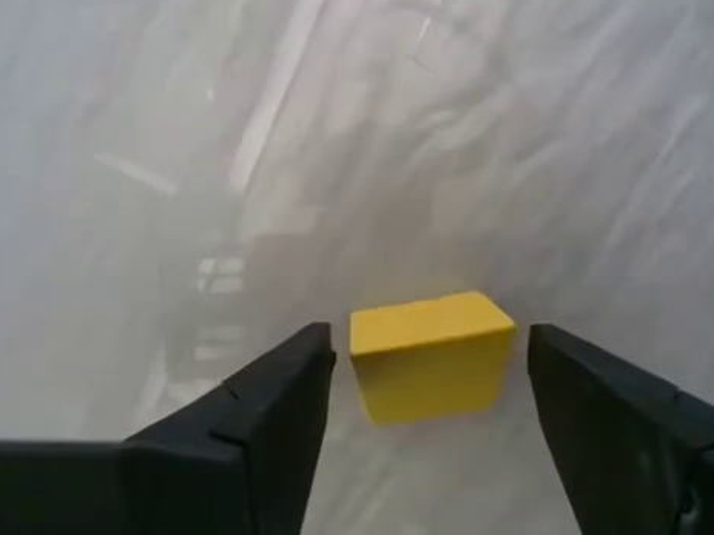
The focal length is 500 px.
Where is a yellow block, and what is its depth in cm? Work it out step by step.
Position in the image: (431, 355)
Opposite edges: (355, 371), (510, 344)
Size in pixels = √((510 − 355)² + (371 − 344)²) = 157 px
True size ≈ 3.1 cm
Depth = focal length × true size ÷ size in pixels = 500 × 3.1 ÷ 157 = 9.9 cm
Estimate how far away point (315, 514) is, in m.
0.119
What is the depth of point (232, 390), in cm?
7.4
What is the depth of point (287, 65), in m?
0.104
